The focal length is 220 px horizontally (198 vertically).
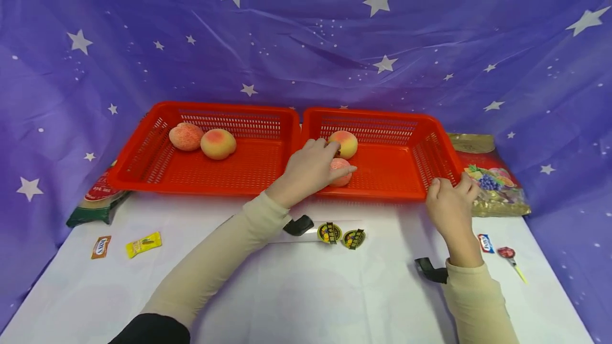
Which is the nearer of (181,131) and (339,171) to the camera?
(339,171)

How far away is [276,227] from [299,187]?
6.9 centimetres

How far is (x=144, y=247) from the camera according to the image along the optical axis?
42.0 cm

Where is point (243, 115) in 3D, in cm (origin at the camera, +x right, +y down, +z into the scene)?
(-15.8, -16.0, 56.0)

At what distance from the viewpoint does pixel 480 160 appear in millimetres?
567

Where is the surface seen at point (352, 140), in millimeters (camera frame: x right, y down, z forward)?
(117, -86, 542)

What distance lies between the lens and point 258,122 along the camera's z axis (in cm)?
58.2

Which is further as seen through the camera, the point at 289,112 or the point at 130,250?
the point at 289,112

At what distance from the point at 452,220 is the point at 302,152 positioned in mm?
278

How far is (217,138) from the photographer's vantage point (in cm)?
51.1

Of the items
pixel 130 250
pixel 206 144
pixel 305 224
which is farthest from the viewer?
pixel 206 144

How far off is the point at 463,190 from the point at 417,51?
0.316 m

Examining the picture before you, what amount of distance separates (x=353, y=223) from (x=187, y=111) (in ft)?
1.636

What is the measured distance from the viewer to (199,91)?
56.4 centimetres

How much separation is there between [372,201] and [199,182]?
1.377 feet

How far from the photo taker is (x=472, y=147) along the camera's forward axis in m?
0.589

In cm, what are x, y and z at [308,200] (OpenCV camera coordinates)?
(0.9, 7.4, 51.7)

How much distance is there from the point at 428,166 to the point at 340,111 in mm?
273

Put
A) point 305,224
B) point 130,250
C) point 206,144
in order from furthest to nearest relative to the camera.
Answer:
point 206,144 → point 130,250 → point 305,224

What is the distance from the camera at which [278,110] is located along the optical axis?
0.542 meters

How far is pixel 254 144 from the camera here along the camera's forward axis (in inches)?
23.55

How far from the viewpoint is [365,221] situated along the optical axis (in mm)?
497

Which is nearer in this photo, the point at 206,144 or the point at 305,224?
the point at 305,224
